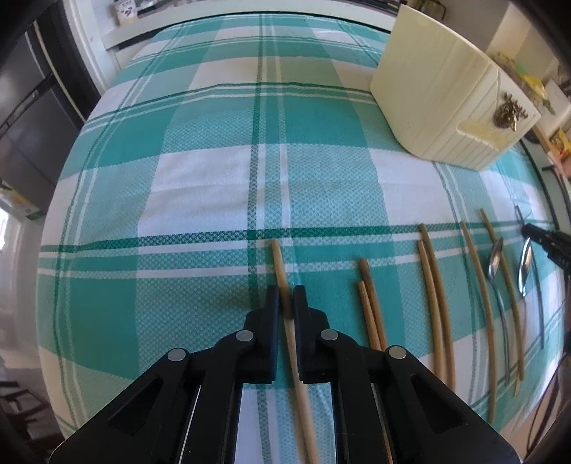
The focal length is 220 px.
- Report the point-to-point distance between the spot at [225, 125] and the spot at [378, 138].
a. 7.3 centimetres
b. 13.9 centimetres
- b.
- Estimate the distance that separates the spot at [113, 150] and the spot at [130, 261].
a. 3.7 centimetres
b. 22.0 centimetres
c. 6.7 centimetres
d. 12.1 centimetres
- d.
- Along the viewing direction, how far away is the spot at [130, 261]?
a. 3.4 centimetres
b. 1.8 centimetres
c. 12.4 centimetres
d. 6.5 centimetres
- c.
